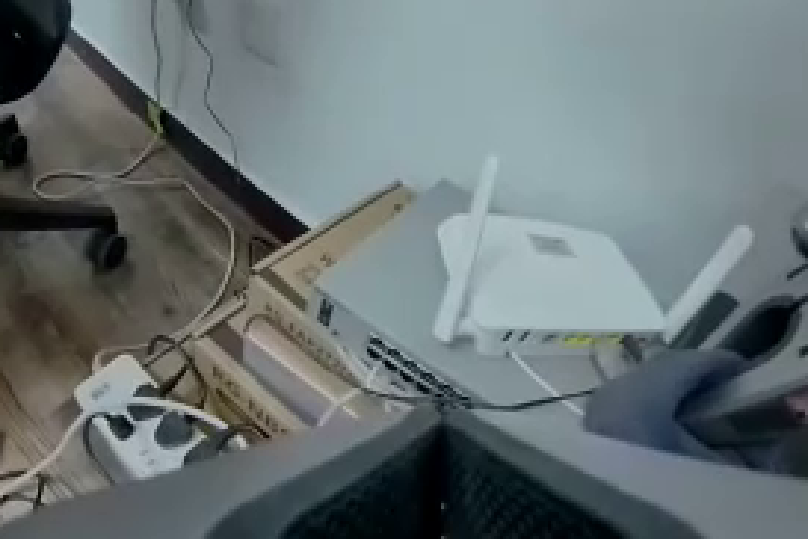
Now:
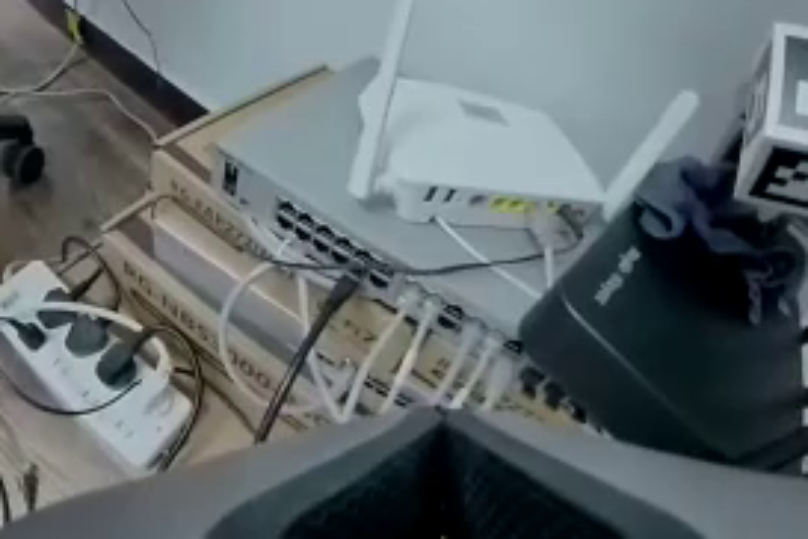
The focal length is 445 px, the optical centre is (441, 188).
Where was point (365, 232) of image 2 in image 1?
[448, 368]
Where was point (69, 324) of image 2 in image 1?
[157, 418]
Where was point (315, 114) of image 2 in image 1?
[401, 260]
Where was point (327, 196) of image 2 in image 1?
[414, 337]
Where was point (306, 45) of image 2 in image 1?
[382, 167]
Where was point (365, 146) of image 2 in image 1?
[451, 296]
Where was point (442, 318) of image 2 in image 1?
hidden
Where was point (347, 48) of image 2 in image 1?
[421, 170]
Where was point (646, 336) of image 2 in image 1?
hidden
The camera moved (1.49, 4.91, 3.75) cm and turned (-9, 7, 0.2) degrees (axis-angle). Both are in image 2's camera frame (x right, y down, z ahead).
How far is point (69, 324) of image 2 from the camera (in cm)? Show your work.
Match in image 1: (157, 418)
Lens distortion: too large to triangulate
Estimated depth ≈ 34.4 cm
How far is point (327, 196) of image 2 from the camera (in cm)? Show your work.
Match in image 1: (414, 337)
Lens distortion: small
Corrected for the turn = (414, 337) rotated by (9, -7, -0.2) degrees = (361, 264)
Parallax in y = 264 - 196 = 68 px
Pixels from centre = 264 - 188 = 76 px
Depth = (focal length × move down - pixels from centre × move ahead) / parallax = (445 × 4.91 - 76 × 3.75) / 68 = (2184.95 - 285) / 68 = 1899.95 / 68 = 27.9 cm
